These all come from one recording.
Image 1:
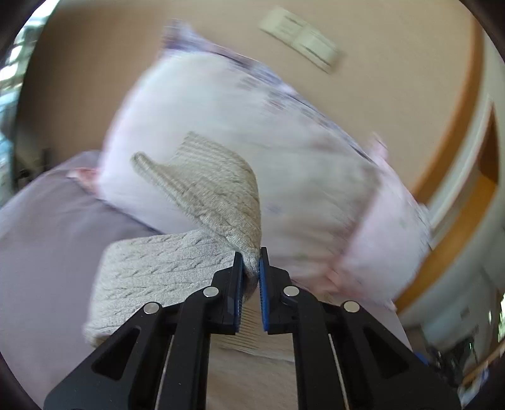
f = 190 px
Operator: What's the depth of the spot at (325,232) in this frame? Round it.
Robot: 0.36 m
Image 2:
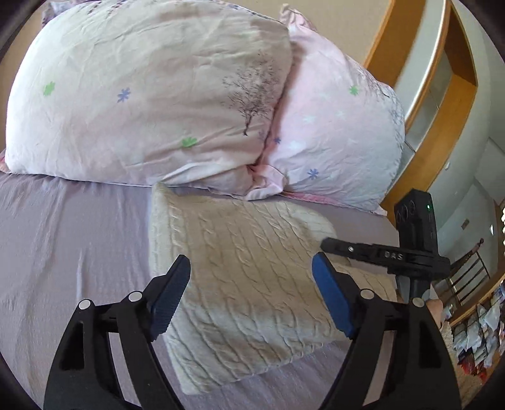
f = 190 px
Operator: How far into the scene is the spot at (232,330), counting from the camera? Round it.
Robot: 0.12 m
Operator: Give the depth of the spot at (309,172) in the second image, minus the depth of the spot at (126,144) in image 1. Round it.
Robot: 0.11 m
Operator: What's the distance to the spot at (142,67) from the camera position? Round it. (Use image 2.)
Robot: 0.17 m
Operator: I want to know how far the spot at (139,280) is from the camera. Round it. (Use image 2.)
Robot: 0.16 m
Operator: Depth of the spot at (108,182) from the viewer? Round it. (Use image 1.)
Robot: 0.27 m
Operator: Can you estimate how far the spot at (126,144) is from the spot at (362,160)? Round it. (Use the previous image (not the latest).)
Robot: 0.43 m
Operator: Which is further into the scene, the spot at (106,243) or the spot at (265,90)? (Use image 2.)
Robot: the spot at (265,90)
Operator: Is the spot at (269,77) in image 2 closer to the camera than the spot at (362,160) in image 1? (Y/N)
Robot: Y
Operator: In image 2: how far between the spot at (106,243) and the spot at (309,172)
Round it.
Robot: 0.34 m
